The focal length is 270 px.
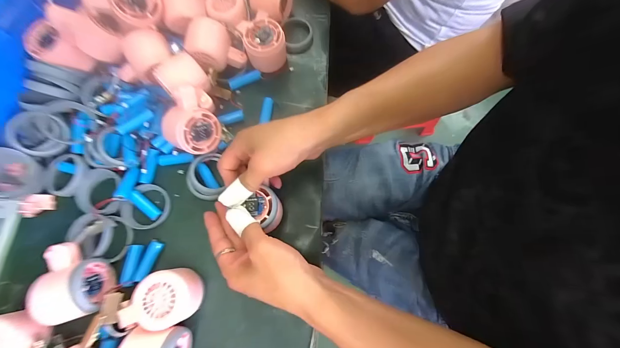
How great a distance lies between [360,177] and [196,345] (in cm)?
33.2

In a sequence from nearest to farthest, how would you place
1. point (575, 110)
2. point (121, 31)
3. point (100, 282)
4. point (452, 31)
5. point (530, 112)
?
point (575, 110) < point (530, 112) < point (100, 282) < point (121, 31) < point (452, 31)

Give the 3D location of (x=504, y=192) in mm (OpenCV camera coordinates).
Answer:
(228, 22, 311)

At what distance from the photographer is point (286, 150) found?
276 millimetres

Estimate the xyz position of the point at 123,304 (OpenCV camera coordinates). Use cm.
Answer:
(-20.8, 14.6, 29.6)

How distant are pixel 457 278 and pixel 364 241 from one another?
0.15 meters

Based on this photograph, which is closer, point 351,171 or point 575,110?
point 575,110

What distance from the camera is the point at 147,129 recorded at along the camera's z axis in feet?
1.20

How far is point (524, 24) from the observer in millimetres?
255

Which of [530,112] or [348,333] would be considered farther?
[530,112]

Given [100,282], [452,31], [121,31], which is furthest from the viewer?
[452,31]

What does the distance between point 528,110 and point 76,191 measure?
1.809 ft

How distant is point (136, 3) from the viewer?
33.9cm

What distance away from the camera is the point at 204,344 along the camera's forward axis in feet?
1.03

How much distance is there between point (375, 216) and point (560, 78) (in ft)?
1.05

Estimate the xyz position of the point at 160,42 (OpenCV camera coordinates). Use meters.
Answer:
(-0.201, -0.177, 0.357)

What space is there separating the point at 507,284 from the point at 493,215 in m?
0.08

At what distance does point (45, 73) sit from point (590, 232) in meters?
0.62

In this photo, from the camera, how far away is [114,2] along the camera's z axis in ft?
1.07

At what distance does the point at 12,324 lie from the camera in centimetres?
28.3

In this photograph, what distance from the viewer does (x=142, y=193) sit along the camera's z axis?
14.43 inches

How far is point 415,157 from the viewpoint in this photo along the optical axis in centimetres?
47.5

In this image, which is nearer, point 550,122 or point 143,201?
point 550,122
